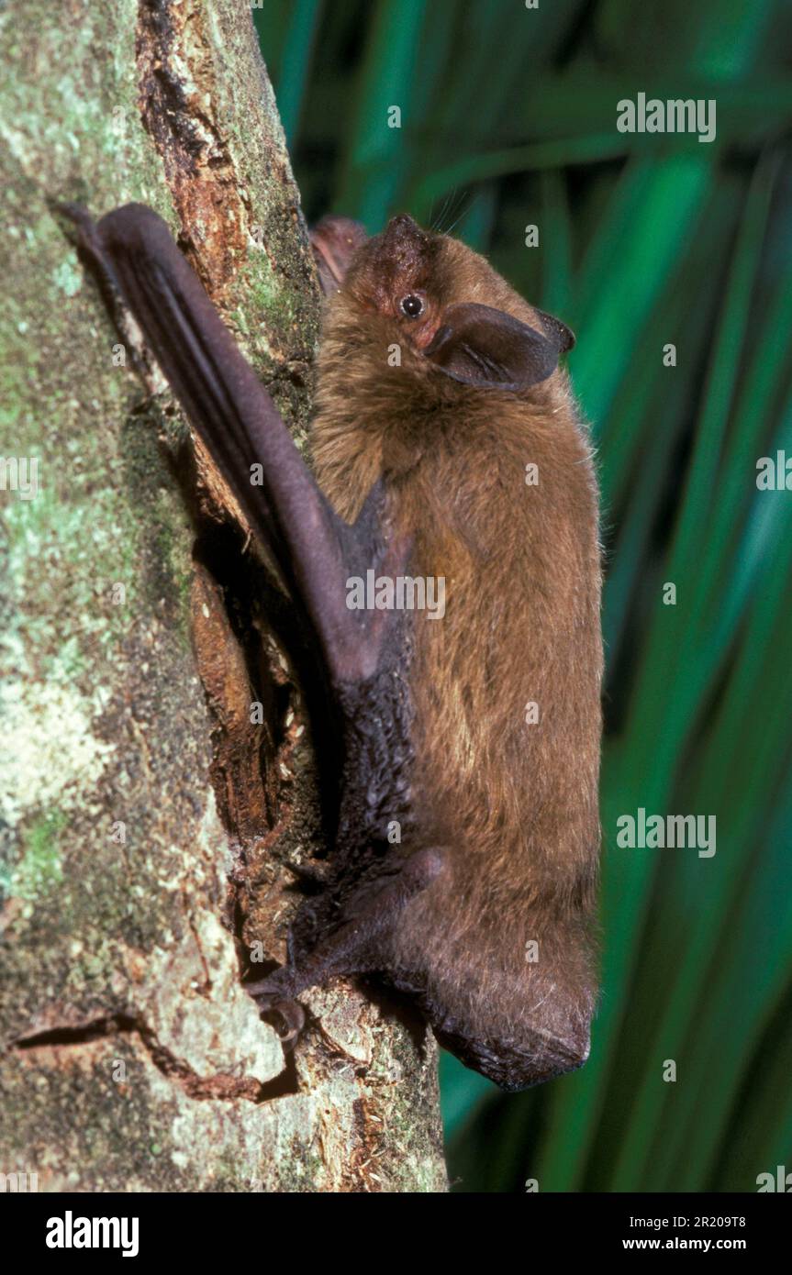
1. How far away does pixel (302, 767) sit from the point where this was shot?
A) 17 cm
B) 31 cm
A) 17 cm
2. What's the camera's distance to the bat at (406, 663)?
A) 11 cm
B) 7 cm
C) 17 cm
C) 17 cm
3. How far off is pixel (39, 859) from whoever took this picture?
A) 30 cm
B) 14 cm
B) 14 cm
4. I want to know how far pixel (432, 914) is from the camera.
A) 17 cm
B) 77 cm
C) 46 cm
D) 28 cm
A) 17 cm
